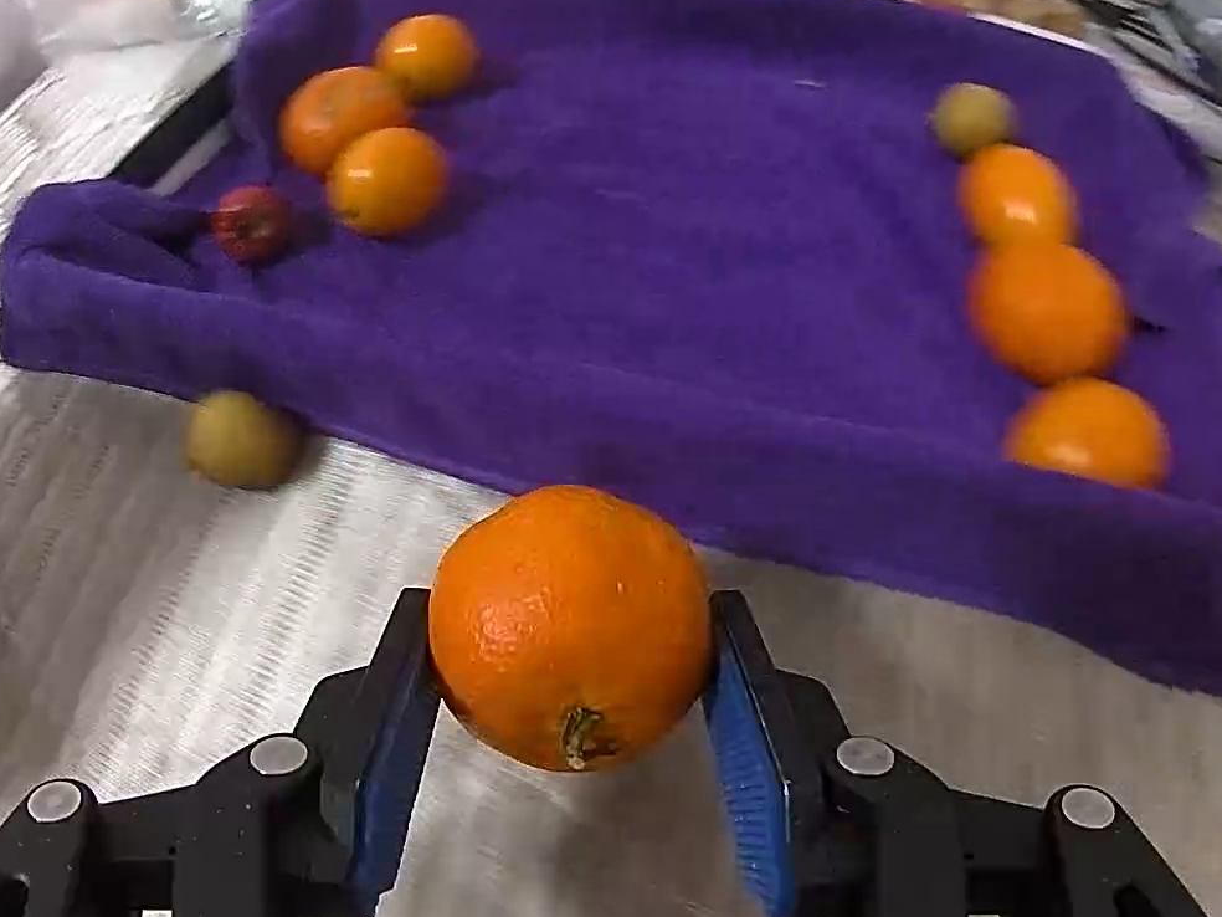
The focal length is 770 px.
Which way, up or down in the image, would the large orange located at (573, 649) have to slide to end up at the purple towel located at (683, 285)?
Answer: up
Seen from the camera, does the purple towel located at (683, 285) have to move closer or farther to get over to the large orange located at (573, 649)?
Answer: closer
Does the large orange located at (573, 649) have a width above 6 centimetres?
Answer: No
